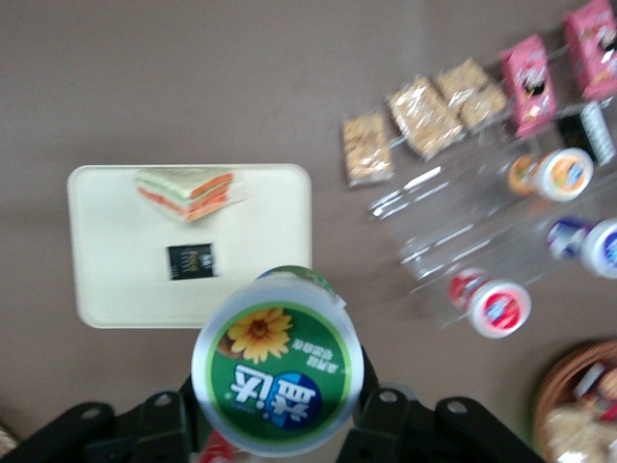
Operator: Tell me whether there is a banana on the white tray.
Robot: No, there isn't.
Operator: How far does the green gum near <278, 372> sit from pixel <108, 60>? Round it.
Robot: It comes to 62 cm.
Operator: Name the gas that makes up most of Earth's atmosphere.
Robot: Nitrogen makes up most of Earth's atmosphere.
Operator: depth of pixel <93, 273>
Round it.
Robot: 61 cm from the camera.
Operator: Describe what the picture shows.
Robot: A gripper holds a white container with a green flower label above a grey-brown surface, with a white tray holding a wrapped sandwich-like item and a small black packet, a clear rack of snacks and containers, and part of a brown basket nearby.
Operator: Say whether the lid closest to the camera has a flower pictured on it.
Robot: Yes, a yellow flower is pictured on the green label of the lid.
Operator: Judging by depth only, is pixel <106, 233> nearer to the viewer than the green gum near <278, 372>? (yes/no)
Robot: No.
